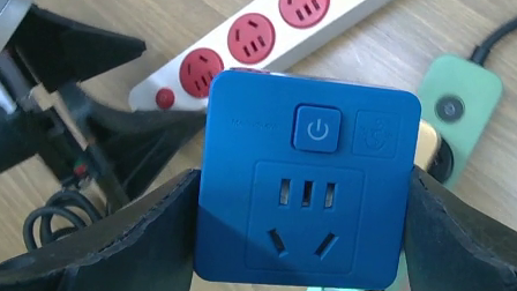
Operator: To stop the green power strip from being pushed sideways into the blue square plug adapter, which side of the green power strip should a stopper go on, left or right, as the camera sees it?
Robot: left
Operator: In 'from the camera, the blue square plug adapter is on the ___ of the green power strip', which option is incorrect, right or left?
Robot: right
